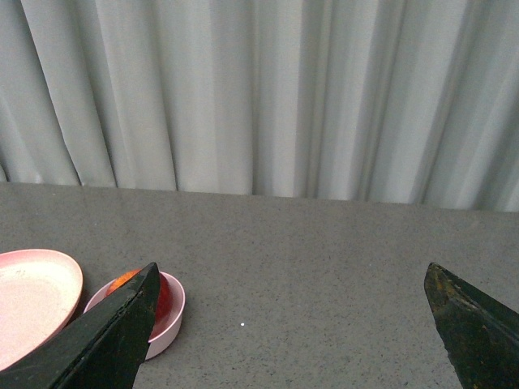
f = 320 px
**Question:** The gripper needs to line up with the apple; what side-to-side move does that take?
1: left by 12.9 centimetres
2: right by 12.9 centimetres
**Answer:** 1

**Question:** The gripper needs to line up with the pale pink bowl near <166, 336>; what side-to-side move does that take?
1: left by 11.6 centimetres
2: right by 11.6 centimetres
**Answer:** 1

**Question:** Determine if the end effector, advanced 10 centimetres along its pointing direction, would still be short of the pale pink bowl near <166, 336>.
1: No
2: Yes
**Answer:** 2

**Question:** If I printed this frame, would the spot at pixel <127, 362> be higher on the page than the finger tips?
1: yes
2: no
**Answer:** 2

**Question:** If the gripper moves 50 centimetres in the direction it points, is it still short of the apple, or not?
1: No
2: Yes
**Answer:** 1

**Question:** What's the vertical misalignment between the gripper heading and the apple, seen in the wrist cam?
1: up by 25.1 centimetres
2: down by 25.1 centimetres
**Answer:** 2

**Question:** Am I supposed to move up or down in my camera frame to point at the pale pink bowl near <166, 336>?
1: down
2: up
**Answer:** 1

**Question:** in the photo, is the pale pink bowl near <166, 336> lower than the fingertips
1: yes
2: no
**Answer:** 1

